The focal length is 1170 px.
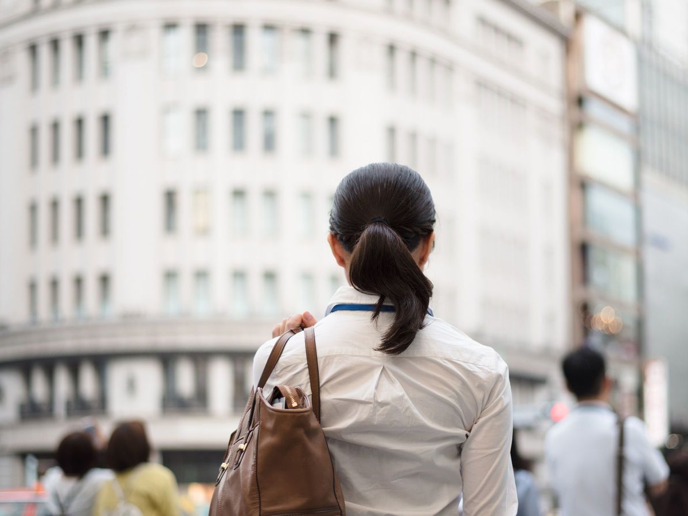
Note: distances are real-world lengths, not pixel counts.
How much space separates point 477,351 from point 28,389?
46.5 metres

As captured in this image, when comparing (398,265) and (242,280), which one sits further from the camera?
(242,280)

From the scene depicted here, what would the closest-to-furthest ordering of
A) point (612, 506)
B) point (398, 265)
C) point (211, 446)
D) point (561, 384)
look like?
point (398, 265)
point (612, 506)
point (211, 446)
point (561, 384)

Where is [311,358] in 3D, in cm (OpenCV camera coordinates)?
(-7, 21, 242)

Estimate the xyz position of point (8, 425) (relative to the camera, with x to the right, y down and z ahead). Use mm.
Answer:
(-13092, 6534, 46441)

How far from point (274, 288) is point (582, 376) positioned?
131ft

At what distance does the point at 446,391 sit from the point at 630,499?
118 inches

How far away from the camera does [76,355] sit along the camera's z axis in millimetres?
44548

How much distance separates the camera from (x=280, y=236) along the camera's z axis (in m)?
45.2

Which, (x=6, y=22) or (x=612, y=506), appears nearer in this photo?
(x=612, y=506)

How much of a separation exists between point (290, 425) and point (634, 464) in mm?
3330

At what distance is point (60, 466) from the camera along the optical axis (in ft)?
21.5

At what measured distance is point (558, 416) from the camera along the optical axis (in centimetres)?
2755

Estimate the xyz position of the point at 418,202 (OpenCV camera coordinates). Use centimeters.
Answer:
(16, -12, 256)

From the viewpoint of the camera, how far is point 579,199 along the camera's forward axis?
59.3 metres

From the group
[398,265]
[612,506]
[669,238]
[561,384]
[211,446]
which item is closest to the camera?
[398,265]

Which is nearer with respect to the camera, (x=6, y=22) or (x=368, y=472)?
(x=368, y=472)

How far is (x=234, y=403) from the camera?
44.0 metres

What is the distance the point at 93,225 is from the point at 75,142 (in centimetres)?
357

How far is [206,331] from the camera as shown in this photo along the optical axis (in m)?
43.9

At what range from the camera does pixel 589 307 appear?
59308mm

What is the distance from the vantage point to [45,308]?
46.4 meters

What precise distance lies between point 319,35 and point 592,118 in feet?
63.4
